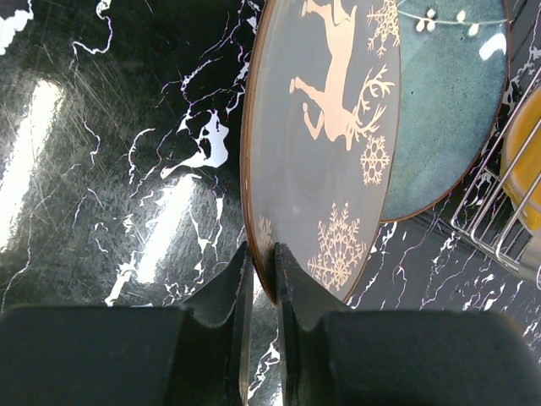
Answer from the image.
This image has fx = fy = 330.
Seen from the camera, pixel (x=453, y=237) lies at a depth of 37.1 centimetres.
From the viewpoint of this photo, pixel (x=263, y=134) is 13.2 centimetres away.
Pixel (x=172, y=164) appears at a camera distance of 22.6 centimetres.
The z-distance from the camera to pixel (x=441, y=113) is 29.4 centimetres.
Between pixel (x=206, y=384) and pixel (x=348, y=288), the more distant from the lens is pixel (x=348, y=288).
